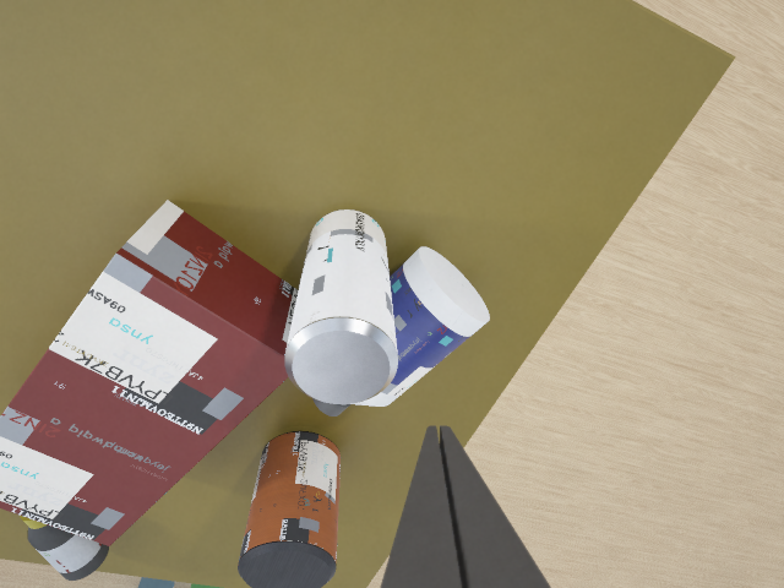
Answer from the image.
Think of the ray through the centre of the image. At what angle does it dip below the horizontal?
58 degrees
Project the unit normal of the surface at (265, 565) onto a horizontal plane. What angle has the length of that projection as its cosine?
90 degrees
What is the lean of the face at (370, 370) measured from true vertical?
90 degrees
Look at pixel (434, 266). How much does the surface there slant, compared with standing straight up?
0 degrees
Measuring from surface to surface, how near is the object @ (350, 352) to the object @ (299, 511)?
16.6 centimeters
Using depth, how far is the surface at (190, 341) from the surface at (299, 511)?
17.0 centimeters
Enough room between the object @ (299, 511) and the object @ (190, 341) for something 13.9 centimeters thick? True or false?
false
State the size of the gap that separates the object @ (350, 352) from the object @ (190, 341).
2.8 centimeters
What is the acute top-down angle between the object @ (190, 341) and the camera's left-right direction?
47 degrees
